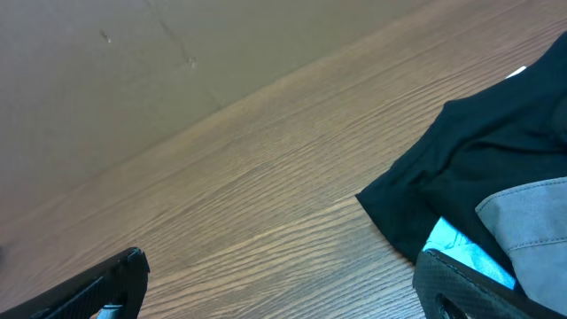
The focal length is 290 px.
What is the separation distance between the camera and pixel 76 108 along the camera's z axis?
0.578m

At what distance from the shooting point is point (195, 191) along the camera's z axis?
0.439 m

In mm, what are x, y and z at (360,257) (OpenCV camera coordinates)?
(69, 86, 250)

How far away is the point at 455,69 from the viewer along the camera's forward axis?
37.5 centimetres

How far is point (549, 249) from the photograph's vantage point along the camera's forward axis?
6.26 inches

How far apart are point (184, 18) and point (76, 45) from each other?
0.201 meters

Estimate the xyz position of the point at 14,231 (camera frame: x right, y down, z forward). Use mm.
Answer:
(-608, 167, 650)

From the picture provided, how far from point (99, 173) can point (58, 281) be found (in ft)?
0.984

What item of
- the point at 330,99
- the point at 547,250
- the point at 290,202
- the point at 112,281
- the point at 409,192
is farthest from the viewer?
the point at 330,99

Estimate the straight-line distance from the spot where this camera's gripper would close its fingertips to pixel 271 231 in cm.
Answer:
22.6

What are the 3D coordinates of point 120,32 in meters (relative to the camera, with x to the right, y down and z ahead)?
(-0.286, -0.226, 0.510)

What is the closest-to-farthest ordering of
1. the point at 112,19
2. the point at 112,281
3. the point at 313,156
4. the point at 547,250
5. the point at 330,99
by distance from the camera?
the point at 112,281 → the point at 547,250 → the point at 313,156 → the point at 330,99 → the point at 112,19

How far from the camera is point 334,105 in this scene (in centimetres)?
43.8

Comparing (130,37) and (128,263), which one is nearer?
(128,263)

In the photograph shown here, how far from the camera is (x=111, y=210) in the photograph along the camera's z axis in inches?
20.33

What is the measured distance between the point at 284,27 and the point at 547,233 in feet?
1.649

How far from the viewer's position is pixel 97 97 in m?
0.571

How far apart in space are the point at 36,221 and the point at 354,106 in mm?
723

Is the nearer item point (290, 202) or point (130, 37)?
point (290, 202)

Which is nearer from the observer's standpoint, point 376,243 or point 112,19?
point 376,243

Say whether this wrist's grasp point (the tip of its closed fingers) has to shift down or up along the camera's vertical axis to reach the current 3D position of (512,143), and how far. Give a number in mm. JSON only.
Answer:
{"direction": "up", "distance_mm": 48}

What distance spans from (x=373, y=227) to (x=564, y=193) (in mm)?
133

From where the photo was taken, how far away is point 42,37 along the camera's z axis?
0.496 metres

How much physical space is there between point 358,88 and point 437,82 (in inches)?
4.43

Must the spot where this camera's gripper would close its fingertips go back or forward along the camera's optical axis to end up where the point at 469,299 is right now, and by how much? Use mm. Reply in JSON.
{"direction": "back", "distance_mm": 25}

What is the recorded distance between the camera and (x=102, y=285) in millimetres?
72

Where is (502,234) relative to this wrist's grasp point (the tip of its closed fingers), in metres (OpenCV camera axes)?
(0.140, 0.013, 0.084)
